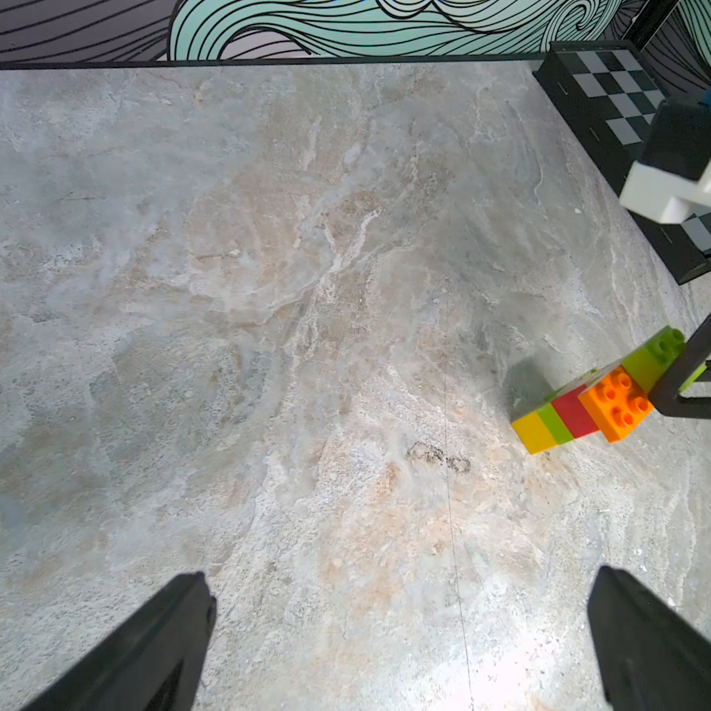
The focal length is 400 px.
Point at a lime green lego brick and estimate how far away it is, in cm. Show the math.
Location: (649, 361)
Edge pixels: (633, 379), (680, 332)
Size in the image = √((680 − 633)² + (379 − 332)²) = 66 px
Physical size ≈ 4.7 cm
Distance from the camera = focal length × physical size ÷ size in the image = 400 × 4.7 ÷ 66 = 28.5 cm
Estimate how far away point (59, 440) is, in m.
0.258
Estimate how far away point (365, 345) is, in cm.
34.6
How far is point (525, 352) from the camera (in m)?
0.392
